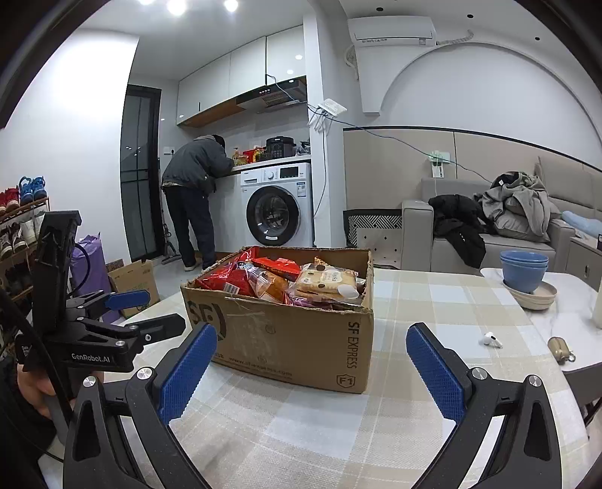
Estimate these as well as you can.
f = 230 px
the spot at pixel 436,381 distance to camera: 7.2 centimetres
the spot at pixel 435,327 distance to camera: 31.4 centimetres
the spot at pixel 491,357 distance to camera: 22.3 centimetres
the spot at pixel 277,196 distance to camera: 225.8 centimetres
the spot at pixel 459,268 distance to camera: 138.2 centimetres
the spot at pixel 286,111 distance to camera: 232.9 centimetres
